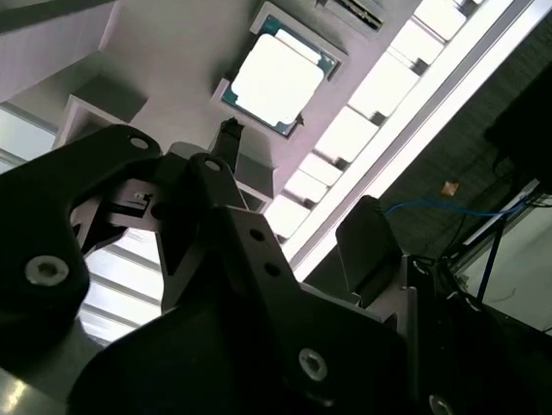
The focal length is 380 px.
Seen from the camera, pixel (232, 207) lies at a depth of 95 millimeters.
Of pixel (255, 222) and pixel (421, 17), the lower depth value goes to pixel (255, 222).
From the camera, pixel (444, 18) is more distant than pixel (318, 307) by 142 millimeters.
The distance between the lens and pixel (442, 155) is 1143 millimeters.
